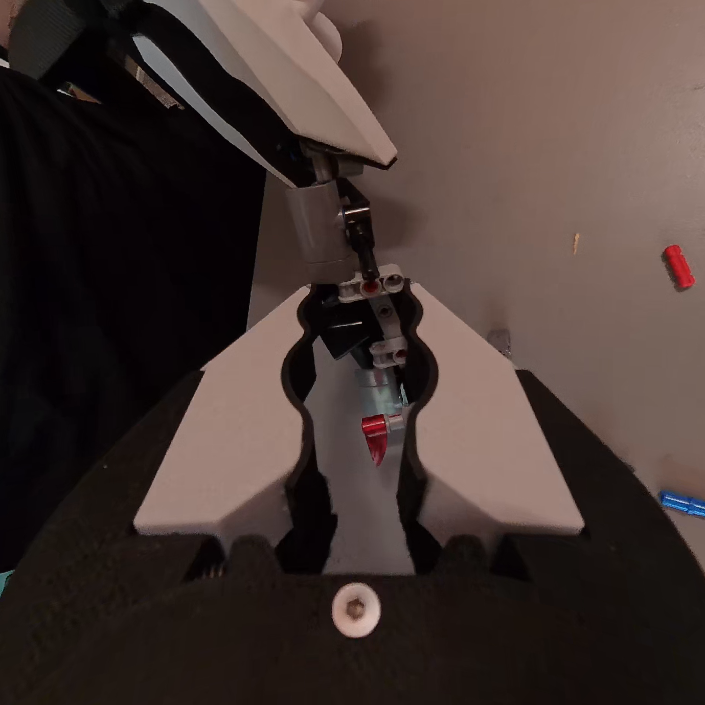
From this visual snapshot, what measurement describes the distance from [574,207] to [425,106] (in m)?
0.091

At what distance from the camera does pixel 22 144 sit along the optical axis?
225mm

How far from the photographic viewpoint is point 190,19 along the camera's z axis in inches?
3.93

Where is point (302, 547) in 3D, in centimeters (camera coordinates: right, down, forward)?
(-2.5, 9.9, 22.0)

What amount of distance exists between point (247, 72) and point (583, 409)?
16.2 centimetres

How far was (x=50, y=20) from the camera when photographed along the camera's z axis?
363 millimetres

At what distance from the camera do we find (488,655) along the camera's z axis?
0.048 m

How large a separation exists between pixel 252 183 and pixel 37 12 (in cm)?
30.8

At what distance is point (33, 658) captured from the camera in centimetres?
5.2

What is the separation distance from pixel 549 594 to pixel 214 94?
16.6 cm

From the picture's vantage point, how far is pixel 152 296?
251 millimetres

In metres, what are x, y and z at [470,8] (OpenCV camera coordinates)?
(0.057, -0.167, 0.186)

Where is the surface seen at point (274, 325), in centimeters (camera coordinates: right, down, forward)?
(-2.0, -0.8, 10.7)

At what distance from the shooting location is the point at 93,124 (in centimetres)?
27.0

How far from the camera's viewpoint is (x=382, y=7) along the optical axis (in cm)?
21.0

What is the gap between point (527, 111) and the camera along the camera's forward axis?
0.173 meters

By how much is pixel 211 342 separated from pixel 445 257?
0.163m

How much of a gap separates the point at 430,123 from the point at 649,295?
0.126 m
